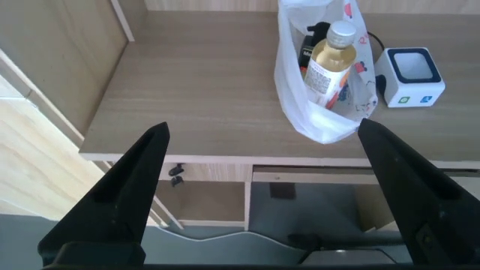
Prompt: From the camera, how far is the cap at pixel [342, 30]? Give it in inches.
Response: 13.9 in.

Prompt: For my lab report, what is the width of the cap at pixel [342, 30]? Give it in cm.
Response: 3.9 cm.

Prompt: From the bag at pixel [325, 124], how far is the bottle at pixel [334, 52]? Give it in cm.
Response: 11.0 cm.

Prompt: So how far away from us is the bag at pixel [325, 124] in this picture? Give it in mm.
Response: 388 mm.

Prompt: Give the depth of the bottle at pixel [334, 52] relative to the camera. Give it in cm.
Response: 37.3 cm.

